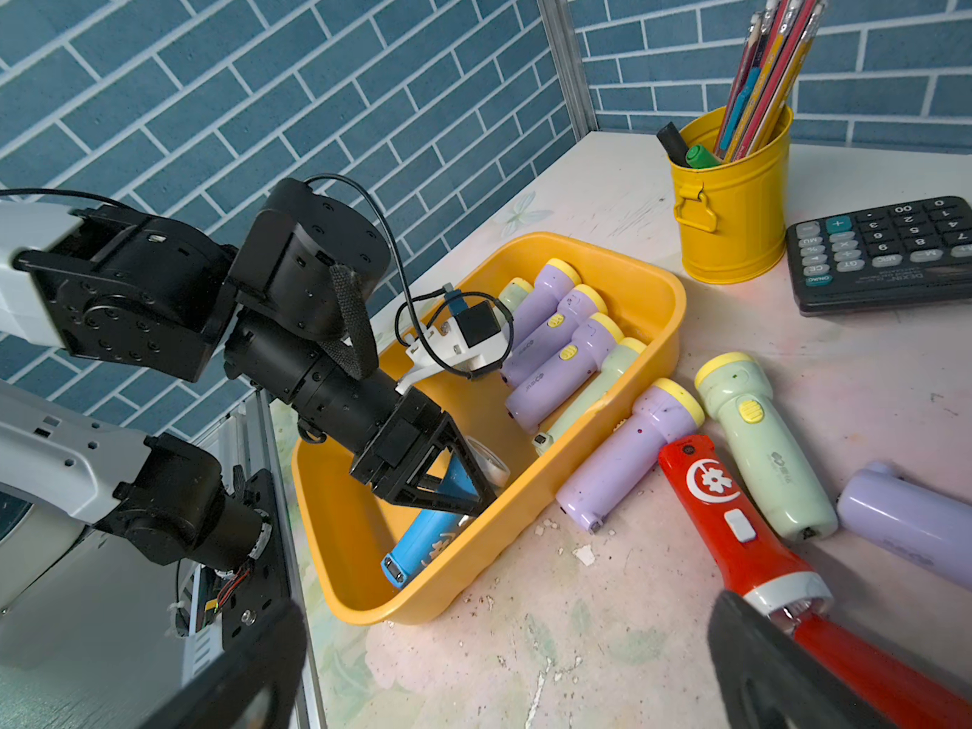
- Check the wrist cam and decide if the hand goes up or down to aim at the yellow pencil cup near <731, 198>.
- up
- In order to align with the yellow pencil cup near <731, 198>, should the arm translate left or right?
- right
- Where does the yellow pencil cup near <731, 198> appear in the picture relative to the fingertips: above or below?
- above
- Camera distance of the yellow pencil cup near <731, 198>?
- about 0.338 meters
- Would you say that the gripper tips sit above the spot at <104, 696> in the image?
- yes
